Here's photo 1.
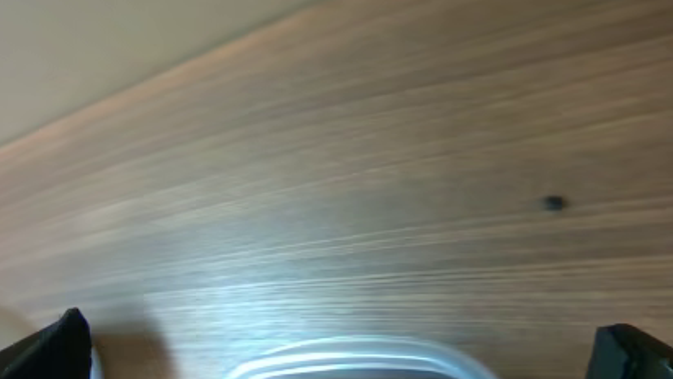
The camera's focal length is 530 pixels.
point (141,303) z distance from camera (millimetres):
441
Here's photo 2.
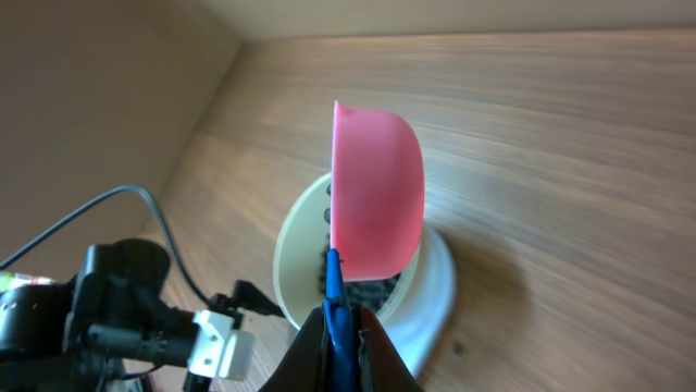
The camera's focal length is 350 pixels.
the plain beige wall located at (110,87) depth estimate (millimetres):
784
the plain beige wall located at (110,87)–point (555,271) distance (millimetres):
908
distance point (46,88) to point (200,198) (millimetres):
376
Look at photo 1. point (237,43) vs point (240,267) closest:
point (240,267)
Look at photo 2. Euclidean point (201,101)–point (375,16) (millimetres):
559
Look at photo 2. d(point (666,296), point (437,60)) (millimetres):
357
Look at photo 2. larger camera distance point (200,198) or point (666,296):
point (200,198)
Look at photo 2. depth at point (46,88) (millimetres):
717
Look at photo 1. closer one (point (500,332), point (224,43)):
point (500,332)
